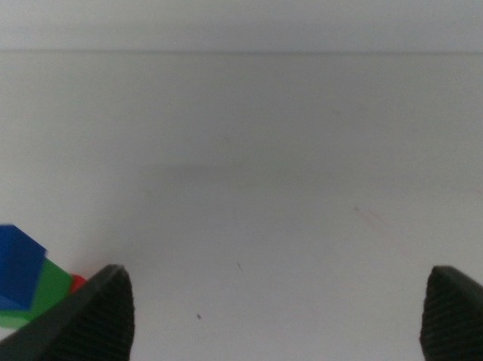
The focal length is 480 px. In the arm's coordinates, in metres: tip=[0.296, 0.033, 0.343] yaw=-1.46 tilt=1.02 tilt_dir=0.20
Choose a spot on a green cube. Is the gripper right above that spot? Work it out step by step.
Green cube: pixel (55, 280)
Where the gripper would land: below the picture
Error right in the picture ≈ -0.217 m
Error up in the picture ≈ 0.133 m
Picture right, in the arm's axes = (cos(yaw), sin(yaw)) = (cos(-1.46), sin(-1.46)) = (0.111, -0.994)
Picture up, in the arm's axes = (-sin(yaw), cos(yaw)) = (0.994, 0.111)
Move = error right × picture right + error up × picture up = -0.217 × (0.111, -0.994) + 0.133 × (0.994, 0.111) = (0.108, 0.230) m
Target = tip + move = (0.296, 0.033) + (0.108, 0.230) = (0.404, 0.263) m
Length of the move = √(0.108² + 0.230²) = 0.254 m
Lined up (within 0.02 m)? 0.254 ≥ 0.02, so no
